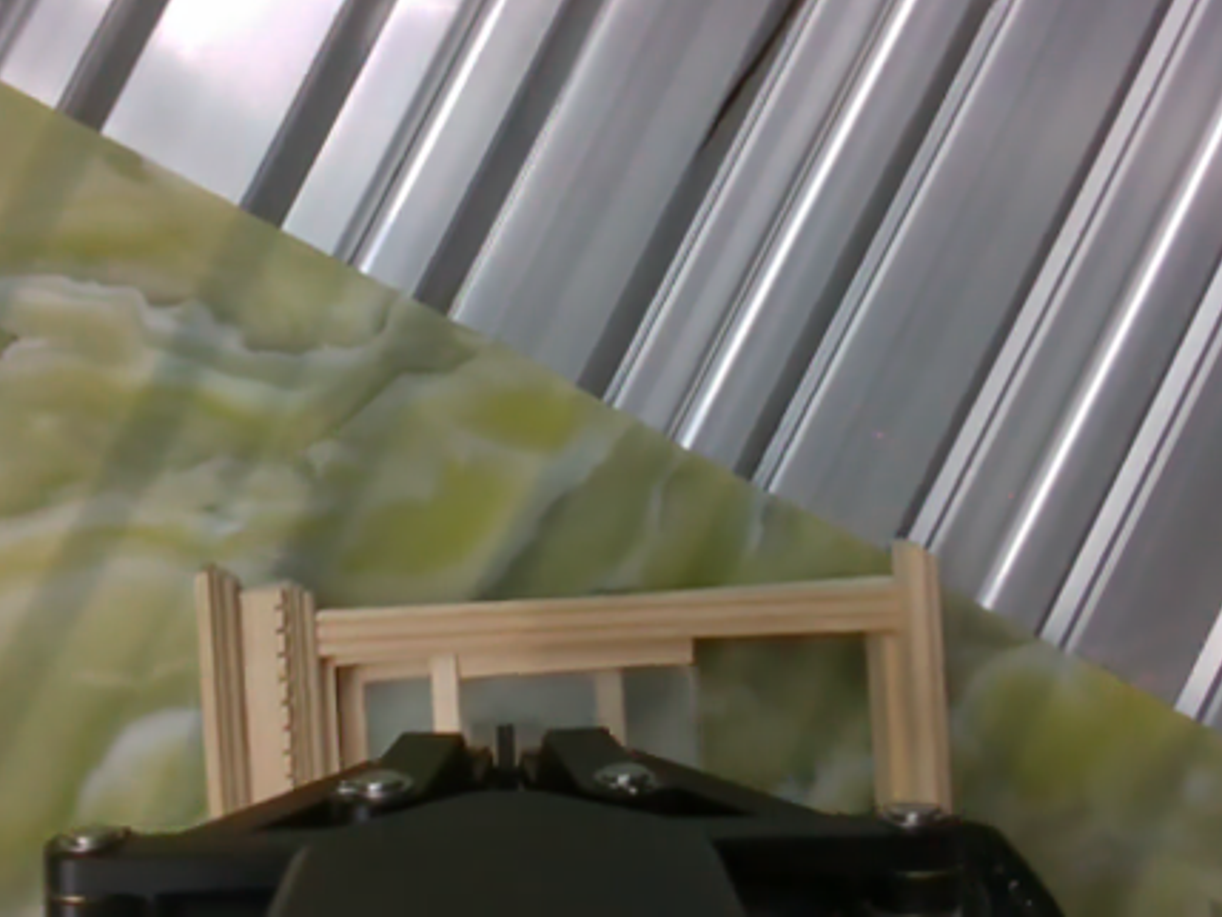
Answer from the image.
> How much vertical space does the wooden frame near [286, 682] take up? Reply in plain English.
In this pose, the height of the wooden frame near [286, 682] is 2.8 centimeters.
